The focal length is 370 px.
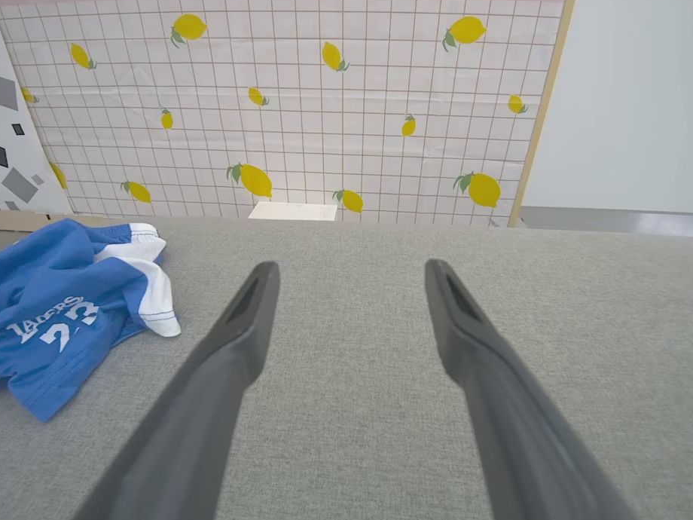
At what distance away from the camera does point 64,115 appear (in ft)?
2.836

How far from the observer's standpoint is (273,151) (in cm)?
89.2

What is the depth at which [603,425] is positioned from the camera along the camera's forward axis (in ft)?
0.749

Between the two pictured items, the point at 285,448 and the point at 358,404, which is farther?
the point at 358,404

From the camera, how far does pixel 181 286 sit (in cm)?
33.4

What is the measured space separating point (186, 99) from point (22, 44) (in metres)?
0.395

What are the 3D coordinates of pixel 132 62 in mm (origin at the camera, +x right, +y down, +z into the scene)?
(-489, -449, 787)

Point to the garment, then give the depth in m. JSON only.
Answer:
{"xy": [34, 312], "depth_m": 0.237}

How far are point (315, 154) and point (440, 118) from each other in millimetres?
302

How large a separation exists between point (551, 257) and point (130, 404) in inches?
15.82

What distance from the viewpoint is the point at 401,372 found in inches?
10.14

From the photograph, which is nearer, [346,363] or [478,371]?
[478,371]

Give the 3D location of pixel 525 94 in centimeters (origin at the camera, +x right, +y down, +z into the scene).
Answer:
(38.8, -36.1, 78.7)

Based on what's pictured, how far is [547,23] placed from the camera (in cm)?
71.2

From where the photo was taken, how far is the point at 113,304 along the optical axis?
27.2cm

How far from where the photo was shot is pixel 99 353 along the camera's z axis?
0.257m

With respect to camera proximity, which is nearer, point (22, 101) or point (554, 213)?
point (22, 101)

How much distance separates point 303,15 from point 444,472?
82.2cm
